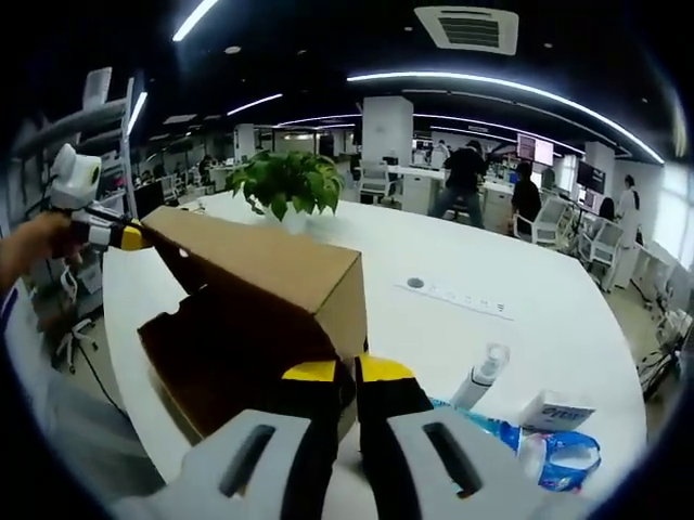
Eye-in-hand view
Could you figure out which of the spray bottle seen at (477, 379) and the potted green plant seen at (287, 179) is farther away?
The potted green plant.
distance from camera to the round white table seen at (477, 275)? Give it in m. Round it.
Approx. 0.54 m.
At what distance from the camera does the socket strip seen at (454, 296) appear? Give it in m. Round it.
Approx. 0.46 m.
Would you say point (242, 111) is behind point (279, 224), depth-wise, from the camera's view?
Yep.
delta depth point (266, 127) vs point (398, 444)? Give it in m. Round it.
Approx. 5.46 m.
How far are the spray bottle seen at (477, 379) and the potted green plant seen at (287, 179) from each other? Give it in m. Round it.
Approx. 0.64 m.
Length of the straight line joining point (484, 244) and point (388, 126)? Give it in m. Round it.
Approx. 5.19 m.
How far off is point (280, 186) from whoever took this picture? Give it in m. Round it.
Approx. 0.61 m.
